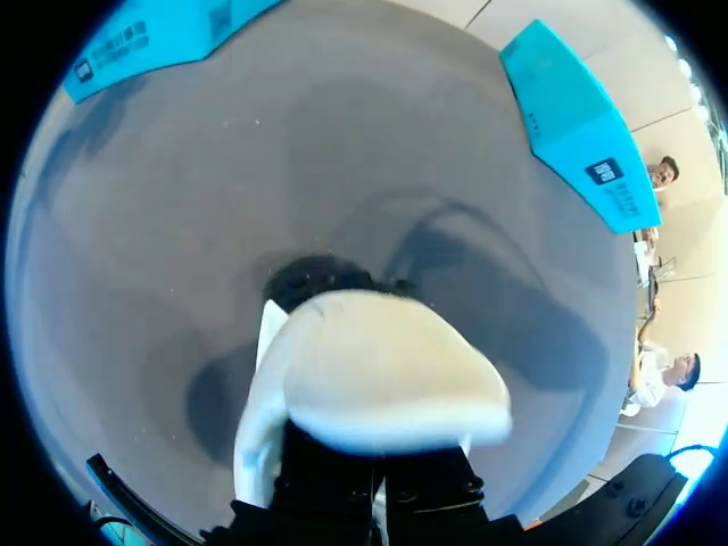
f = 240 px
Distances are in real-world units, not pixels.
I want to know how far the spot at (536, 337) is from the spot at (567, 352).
roughly 0.086 m

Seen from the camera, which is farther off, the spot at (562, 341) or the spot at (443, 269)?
the spot at (562, 341)

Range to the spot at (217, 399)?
roughly 0.114 m

